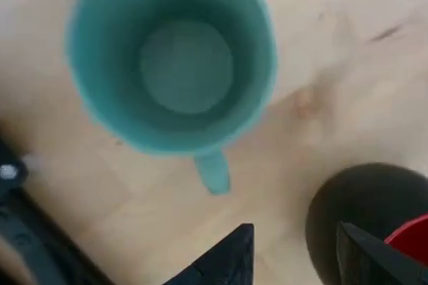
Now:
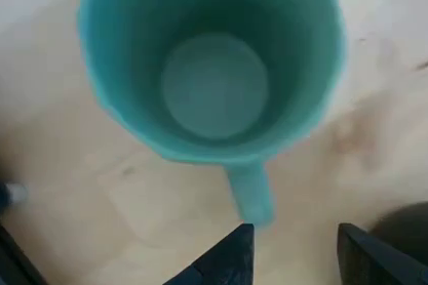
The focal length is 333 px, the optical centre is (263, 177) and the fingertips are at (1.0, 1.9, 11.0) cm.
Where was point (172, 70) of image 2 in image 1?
[150, 54]
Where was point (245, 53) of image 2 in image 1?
[213, 35]
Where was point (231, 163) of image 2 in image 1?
[196, 154]
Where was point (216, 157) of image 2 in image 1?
[182, 150]
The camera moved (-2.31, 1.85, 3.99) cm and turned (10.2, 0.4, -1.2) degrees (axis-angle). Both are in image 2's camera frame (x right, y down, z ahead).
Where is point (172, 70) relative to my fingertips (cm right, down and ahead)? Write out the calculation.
In image 1: (150, 54)
Lens distortion: small
Without the rotation = (150, 54) rotated by (-10.2, -0.4, 1.2) degrees = (155, 115)
Shift in y = 115 - 70 = 45 px
Pixels from centre = 115 - 177 = -62 px
Depth = (focal length · move down - pixels from centre · move ahead) / shift = (333 · 1.85 - (-62) · 3.99) / 45 = (616.05 - (-247.38)) / 45 = 863.43 / 45 = 19.2 cm
Right of the camera = (x - centre x) · depth / focal length = (172 - 263) · 19.2 / 333 = -5.2 cm
Down from the camera = (y - centre y) · depth / focal length = (70 - 177) · 19.2 / 333 = -6.2 cm
Offset = (right, down, depth) - fingertips = (-5.2, -6.2, 19.2) - (1.0, 1.9, 11.0) = (-6.2, -8.1, 8.2) cm
Would closing now pinch that exact spot? no
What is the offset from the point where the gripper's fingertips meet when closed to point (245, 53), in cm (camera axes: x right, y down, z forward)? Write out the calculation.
In image 1: (213, 35)
Lens distortion: small
Without the rotation = (213, 35) rotated by (-10.2, -0.4, 1.2) degrees = (216, 100)
Shift in y = 100 - 53 = 47 px
Pixels from centre = 100 - 177 = -77 px
Depth = (focal length · move down - pixels from centre · move ahead) / shift = (333 · 1.85 - (-77) · 3.99) / 47 = (616.05 - (-307.23)) / 47 = 923.28 / 47 = 19.6 cm
Right of the camera = (x - centre x) · depth / focal length = (245 - 263) · 19.6 / 333 = -1.1 cm
Down from the camera = (y - centre y) · depth / focal length = (53 - 177) · 19.6 / 333 = -7.3 cm
Offset = (right, down, depth) - fingertips = (-1.1, -7.3, 19.6) - (1.0, 1.9, 11.0) = (-2.1, -9.2, 8.6) cm
Would closing now pinch that exact spot? no
